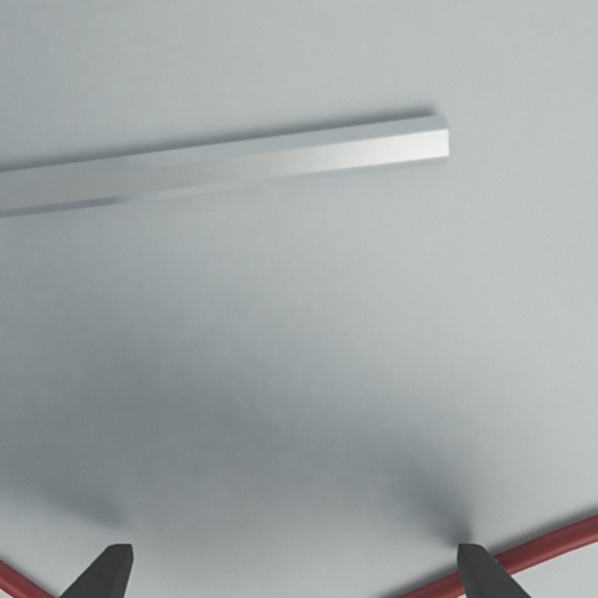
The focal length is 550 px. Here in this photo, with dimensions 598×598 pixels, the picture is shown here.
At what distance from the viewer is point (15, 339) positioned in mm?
107

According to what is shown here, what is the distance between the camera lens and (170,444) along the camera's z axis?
0.116 m

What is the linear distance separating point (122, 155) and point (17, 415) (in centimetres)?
6.0

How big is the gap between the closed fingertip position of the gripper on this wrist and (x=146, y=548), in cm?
3.5

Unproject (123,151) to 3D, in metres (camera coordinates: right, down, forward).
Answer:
(-0.029, -0.025, 0.092)

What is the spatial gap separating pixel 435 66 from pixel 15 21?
6.5 centimetres

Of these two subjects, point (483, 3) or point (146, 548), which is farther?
point (146, 548)

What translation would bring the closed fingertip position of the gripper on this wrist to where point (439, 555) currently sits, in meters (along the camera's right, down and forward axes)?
(0.032, 0.003, 0.004)

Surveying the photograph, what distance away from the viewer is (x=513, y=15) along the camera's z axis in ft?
0.267

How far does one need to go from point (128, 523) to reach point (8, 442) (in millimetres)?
32

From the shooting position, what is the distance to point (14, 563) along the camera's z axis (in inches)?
5.19

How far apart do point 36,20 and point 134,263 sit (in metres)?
0.041

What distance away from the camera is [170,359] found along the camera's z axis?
10.8 centimetres

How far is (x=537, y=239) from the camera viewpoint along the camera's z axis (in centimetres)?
9.5

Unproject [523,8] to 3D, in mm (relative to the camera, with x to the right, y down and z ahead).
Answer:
(33, -43, 81)

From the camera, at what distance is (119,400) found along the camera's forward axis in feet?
0.367

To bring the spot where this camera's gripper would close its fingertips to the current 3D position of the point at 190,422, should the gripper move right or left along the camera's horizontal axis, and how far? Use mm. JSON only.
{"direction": "left", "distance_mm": 21}

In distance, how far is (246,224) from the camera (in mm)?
96

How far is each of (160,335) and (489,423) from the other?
6.7 cm

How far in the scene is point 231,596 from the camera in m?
0.133

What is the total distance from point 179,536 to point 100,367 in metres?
0.045

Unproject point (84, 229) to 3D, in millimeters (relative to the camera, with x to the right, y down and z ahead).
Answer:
(-38, -12, 98)

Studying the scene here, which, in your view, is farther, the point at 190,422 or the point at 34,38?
the point at 190,422

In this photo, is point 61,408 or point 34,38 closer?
point 34,38
